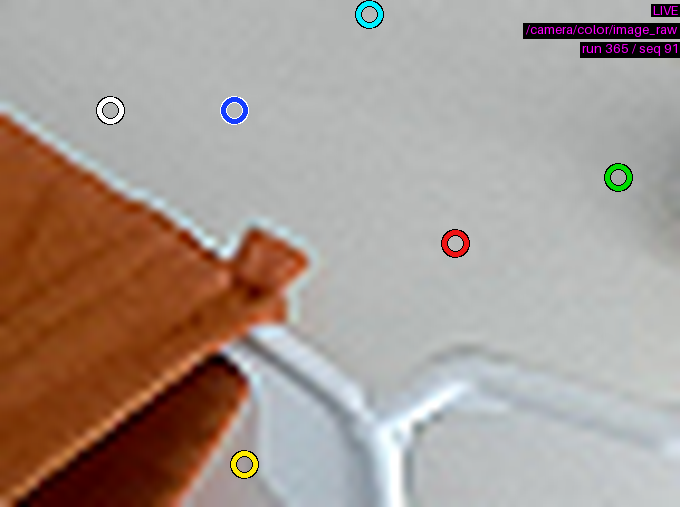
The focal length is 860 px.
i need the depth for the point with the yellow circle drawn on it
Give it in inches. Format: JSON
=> {"estimate_in": 8.8}
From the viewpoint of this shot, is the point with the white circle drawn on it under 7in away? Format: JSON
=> {"estimate": false}
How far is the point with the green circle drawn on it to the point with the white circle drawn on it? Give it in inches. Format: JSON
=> {"estimate_in": 5.7}
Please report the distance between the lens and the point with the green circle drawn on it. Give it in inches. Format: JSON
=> {"estimate_in": 9.5}
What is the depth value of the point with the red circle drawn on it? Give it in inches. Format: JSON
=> {"estimate_in": 9.4}
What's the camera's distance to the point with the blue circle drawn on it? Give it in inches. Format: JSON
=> {"estimate_in": 10.0}
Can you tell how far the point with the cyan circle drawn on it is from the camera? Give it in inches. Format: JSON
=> {"estimate_in": 10.2}
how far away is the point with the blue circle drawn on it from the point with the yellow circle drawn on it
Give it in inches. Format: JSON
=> {"estimate_in": 4.0}
